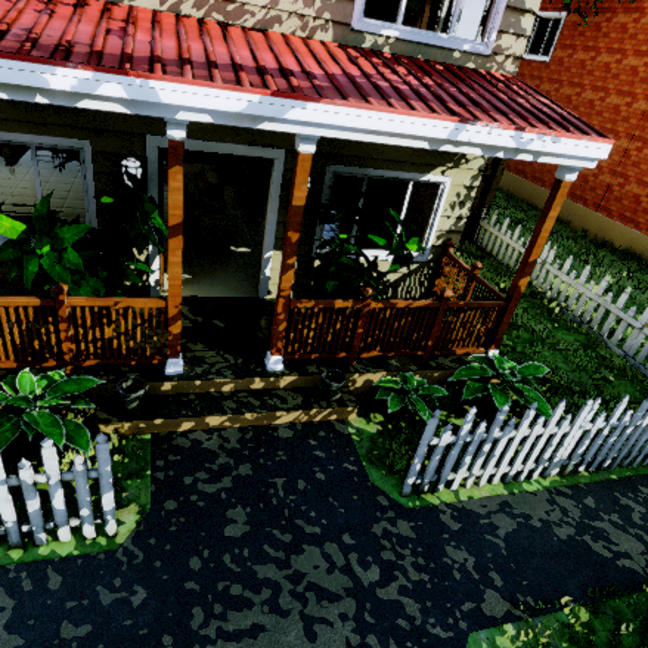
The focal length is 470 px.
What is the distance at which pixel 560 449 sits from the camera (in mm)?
5511

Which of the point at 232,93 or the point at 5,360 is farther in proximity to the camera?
the point at 5,360

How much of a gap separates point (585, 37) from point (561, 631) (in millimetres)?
17144

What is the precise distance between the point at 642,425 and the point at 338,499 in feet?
12.4

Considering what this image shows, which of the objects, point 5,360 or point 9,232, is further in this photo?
point 5,360

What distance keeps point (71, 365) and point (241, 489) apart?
90.4 inches

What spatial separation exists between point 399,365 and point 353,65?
3.66 m

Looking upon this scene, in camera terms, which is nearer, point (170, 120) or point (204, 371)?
point (170, 120)

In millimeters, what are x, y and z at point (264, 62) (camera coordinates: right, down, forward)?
(-581, -2538, 4628)

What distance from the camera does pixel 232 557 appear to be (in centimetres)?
418

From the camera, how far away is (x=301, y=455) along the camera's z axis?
531cm

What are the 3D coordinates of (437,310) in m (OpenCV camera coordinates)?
(1.48, -0.17, 6.23)

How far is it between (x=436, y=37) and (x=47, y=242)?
5248 mm

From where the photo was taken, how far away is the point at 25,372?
4.70 meters

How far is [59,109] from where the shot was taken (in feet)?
17.5

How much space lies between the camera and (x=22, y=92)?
3.57 m

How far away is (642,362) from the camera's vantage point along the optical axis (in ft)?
28.1

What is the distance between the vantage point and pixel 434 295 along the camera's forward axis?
8.21 meters

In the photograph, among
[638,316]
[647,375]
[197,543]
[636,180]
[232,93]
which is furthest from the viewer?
[636,180]

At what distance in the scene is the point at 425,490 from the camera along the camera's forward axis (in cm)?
519

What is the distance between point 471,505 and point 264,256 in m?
4.31

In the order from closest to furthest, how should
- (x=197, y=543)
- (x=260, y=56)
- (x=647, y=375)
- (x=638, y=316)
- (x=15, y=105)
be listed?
(x=197, y=543)
(x=260, y=56)
(x=15, y=105)
(x=647, y=375)
(x=638, y=316)

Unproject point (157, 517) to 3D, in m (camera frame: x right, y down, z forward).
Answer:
(-1.57, 1.82, 4.36)
